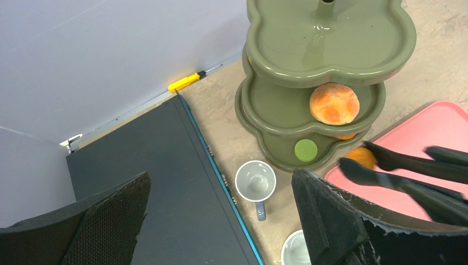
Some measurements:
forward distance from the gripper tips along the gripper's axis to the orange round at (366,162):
7.0 cm
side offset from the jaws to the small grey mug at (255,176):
right 3.9 cm
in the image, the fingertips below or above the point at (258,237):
above
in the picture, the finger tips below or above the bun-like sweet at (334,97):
below
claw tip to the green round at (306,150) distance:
35.5 cm
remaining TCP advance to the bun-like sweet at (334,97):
18.0 cm
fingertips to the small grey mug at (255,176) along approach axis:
14.0 cm
